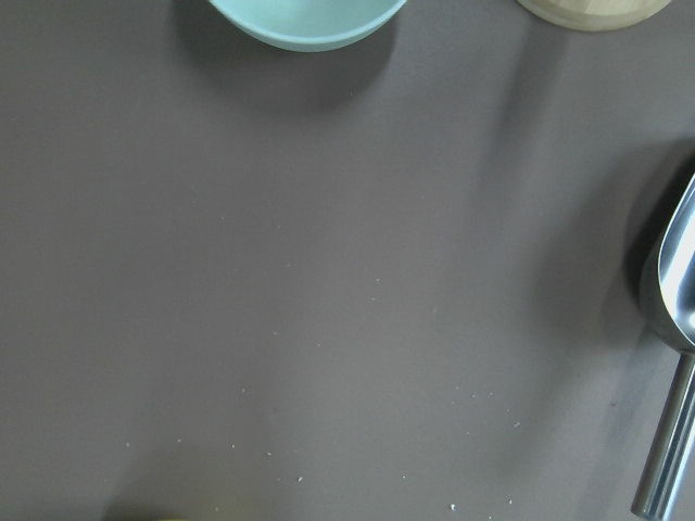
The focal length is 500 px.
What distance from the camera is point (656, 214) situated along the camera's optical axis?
0.32m

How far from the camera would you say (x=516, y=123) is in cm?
31.3

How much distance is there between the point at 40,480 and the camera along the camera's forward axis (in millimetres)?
300

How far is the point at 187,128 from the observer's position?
302 millimetres

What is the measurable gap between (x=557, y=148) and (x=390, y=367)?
17.3 cm

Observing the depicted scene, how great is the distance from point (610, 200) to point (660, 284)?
0.223 feet

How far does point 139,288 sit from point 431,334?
18.0 cm

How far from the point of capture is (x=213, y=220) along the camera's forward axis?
304 mm

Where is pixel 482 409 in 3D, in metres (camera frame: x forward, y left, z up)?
(0.315, -0.084, -0.095)

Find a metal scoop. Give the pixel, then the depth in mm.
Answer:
[671,434], 271 mm

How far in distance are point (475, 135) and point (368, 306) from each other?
0.411ft

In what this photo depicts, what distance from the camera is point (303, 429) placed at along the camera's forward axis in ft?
1.01

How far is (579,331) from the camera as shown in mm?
317

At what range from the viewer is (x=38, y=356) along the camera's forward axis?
0.30m

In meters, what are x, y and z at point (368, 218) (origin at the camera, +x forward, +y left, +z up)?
(0.309, -0.012, 0.025)
